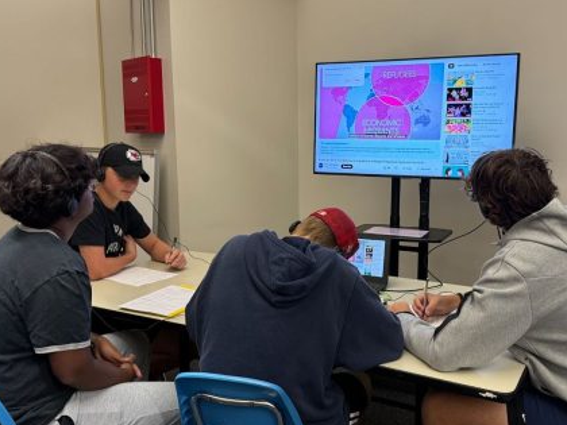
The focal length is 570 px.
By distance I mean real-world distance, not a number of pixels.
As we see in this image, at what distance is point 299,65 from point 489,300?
8.53 feet

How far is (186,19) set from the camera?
3158 mm

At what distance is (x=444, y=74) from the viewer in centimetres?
235

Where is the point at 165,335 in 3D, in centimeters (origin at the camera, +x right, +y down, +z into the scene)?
(-49, 52, 245)

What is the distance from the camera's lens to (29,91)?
160 inches

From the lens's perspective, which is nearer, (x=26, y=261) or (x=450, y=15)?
(x=26, y=261)

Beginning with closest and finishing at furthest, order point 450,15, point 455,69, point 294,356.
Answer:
point 294,356 → point 455,69 → point 450,15

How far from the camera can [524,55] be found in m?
2.59

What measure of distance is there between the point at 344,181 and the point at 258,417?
2276mm

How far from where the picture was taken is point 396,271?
2.43 metres

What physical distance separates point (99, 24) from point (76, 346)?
301cm

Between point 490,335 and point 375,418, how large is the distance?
4.34ft

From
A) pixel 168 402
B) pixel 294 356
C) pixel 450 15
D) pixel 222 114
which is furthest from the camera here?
pixel 222 114

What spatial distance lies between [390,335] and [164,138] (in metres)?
2.16

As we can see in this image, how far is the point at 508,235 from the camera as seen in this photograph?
1511mm

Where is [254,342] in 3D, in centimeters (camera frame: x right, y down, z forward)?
(-7, 31, 136)

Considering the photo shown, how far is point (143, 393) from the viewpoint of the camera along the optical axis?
165 cm

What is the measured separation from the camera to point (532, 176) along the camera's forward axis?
1480mm

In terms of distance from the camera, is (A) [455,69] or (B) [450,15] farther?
(B) [450,15]

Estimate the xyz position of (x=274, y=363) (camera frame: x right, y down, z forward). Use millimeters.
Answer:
(-20, 360, 1359)

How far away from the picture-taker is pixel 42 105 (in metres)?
4.06

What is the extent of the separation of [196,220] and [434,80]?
5.31ft
